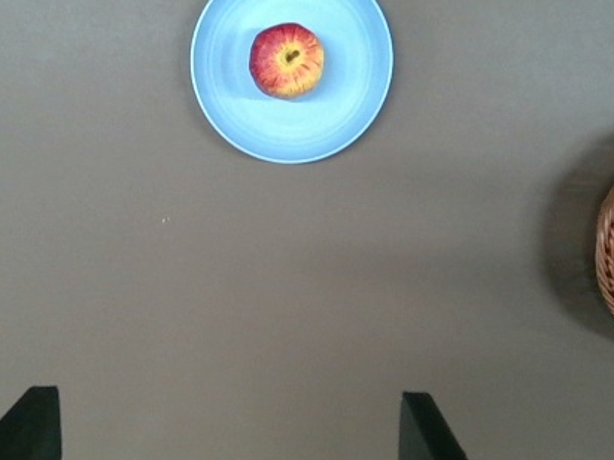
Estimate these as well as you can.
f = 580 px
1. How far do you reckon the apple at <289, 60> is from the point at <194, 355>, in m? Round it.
0.35 m
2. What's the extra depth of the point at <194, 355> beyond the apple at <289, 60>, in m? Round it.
0.14 m
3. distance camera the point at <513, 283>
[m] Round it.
0.66 m
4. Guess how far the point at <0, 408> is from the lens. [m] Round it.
0.67 m
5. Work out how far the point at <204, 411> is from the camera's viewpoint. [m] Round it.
0.68 m
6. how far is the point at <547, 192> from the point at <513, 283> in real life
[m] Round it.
0.11 m
